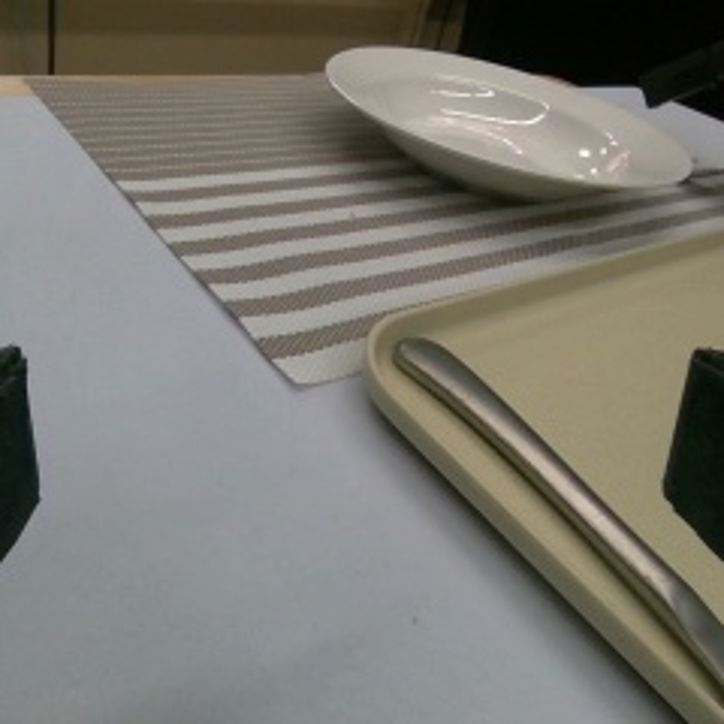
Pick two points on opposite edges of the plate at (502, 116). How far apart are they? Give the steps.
True size ~ 18.9 cm
Opposite edges: (333, 88), (690, 177)
Apparent size = sqrt((690 - 333)**2 + (177 - 88)**2) = 368 px
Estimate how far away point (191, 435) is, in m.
0.184
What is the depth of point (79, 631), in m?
0.136
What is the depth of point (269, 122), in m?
0.396
